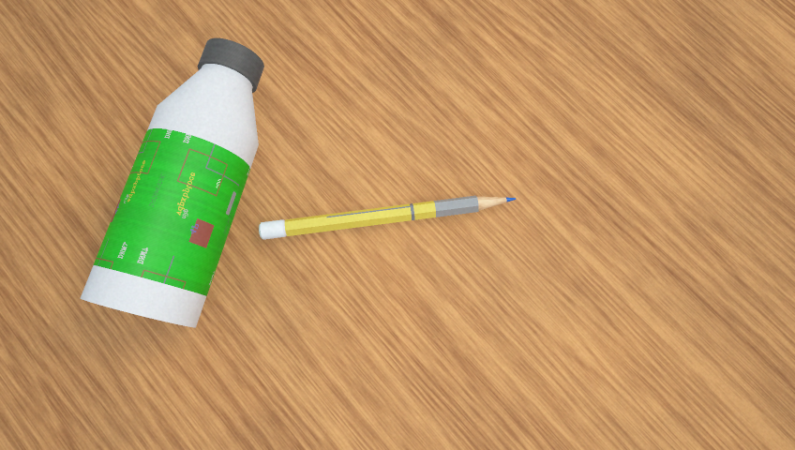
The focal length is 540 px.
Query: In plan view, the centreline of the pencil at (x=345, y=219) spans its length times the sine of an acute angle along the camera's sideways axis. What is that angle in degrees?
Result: 83°
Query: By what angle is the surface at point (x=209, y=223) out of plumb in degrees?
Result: 30°
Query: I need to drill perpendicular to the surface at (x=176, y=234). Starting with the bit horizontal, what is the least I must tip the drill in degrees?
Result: 59°
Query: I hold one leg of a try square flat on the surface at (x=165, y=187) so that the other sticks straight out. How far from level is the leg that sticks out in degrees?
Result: 83°
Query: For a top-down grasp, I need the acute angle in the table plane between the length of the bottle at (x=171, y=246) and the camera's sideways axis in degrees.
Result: 75°
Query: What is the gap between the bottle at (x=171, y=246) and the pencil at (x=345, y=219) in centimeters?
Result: 1.3 centimeters
